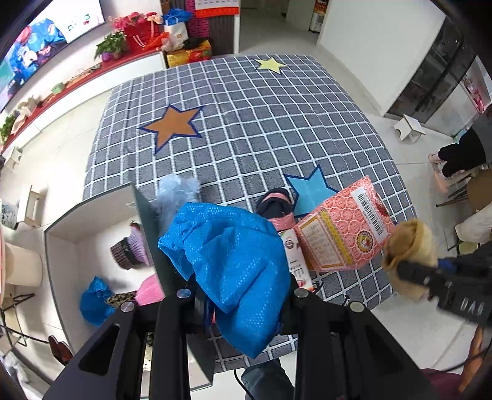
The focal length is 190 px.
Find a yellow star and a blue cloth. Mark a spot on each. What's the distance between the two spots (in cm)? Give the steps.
Yellow star: at (270, 64), depth ~ 47.3 cm
Blue cloth: at (233, 249), depth ~ 8.1 cm
Gap in the image plane ~ 49.6 cm
Depth gap = 47.3 - 8.1 = 39.2 cm
Straight-line distance = sqrt(gap in the image plane**2 + depth gap**2) = sqrt(49.6**2 + 39.2**2) = 63.2 cm
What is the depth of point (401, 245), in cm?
11.3
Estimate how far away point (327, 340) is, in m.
0.05
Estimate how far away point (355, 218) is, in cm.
16.1
